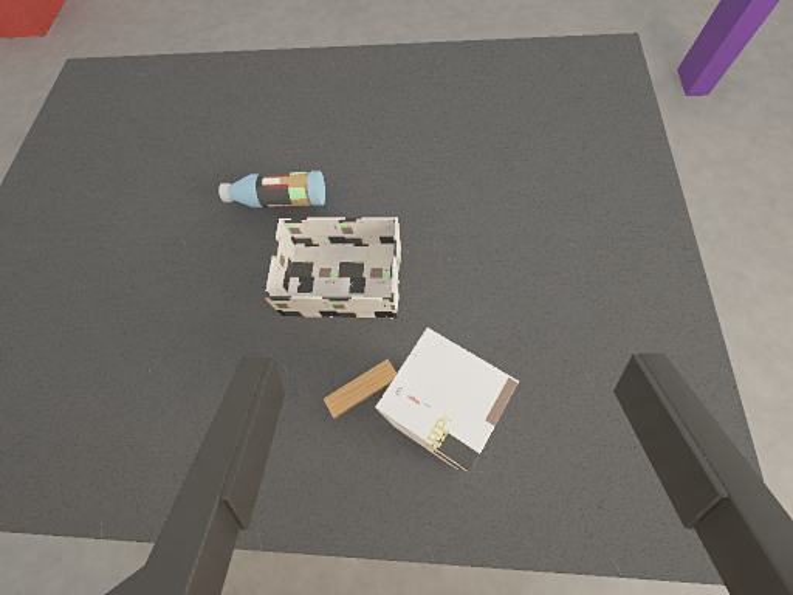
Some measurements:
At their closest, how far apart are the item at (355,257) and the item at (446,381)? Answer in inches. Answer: 3.6
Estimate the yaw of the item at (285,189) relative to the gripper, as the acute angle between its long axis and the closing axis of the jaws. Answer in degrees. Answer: 1
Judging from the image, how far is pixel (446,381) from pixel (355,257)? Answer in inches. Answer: 12.9
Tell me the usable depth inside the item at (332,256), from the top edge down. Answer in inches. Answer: 2.7
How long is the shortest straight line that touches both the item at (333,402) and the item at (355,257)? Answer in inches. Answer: 2.5
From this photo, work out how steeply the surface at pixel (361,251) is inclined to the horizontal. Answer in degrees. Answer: 3
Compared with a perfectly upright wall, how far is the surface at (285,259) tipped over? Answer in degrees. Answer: 2
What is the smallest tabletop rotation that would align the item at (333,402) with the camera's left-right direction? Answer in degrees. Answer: 32
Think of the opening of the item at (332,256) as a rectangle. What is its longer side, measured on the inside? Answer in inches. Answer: 6.6
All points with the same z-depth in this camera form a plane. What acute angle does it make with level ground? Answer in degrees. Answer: 23
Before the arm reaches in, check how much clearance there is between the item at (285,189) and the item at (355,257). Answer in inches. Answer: 2.3
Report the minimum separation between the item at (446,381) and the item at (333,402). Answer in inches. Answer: 1.2
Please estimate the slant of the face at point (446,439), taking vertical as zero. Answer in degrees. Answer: 90
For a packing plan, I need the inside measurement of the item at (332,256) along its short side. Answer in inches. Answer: 4.7
